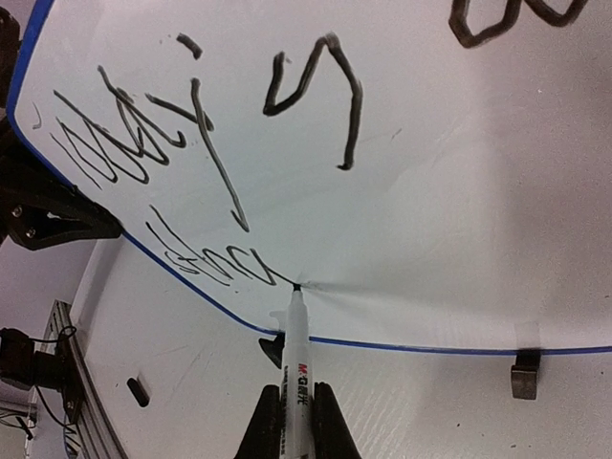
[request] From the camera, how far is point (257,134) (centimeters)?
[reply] 7.9 cm.
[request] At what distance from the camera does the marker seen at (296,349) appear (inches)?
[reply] 4.3 in.
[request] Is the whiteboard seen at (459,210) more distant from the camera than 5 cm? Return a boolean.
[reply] True
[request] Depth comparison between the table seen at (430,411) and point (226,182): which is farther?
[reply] The table seen at (430,411).
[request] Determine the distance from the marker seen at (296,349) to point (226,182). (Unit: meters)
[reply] 0.060 m.
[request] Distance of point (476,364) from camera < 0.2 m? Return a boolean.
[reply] True
